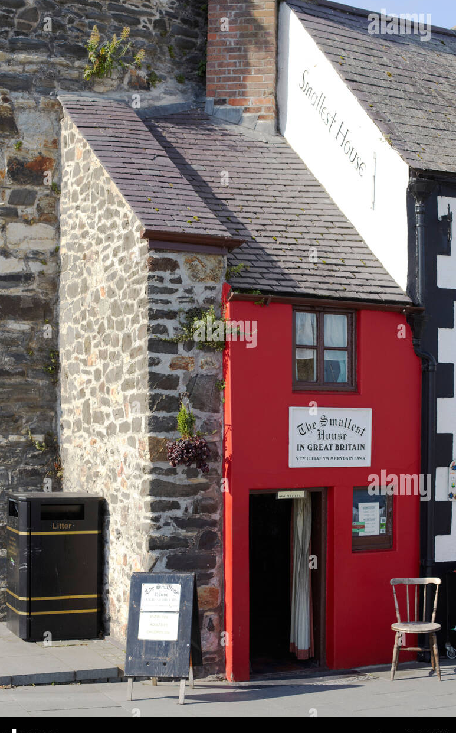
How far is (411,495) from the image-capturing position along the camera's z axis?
33.2 feet

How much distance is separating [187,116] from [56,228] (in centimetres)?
240

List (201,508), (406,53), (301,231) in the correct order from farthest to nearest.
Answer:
(406,53) > (301,231) > (201,508)

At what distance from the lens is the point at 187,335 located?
8.86 metres

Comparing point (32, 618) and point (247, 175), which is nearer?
point (32, 618)

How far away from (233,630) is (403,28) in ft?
31.1

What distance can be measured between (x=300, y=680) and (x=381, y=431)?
2717mm

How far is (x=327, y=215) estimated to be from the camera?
11.1 meters

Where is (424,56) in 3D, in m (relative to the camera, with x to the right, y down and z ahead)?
(2.77, -4.36, 12.94)

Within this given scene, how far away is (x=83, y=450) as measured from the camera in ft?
34.8

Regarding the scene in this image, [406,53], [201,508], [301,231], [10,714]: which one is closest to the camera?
[10,714]

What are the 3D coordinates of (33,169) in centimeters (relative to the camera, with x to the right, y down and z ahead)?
(-243, -245, 1145)

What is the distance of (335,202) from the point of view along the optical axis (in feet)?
37.5

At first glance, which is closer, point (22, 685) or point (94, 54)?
point (22, 685)

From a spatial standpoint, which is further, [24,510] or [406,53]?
[406,53]

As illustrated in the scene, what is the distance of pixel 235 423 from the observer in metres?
8.99

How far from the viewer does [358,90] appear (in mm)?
11105

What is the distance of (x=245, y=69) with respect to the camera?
41.2 ft

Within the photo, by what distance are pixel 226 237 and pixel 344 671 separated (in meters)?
4.57

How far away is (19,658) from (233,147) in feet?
21.9

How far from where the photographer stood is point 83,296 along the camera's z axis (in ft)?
34.7

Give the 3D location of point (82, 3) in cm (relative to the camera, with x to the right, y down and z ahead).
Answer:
(-186, -466, 1177)

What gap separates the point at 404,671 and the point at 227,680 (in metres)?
1.95
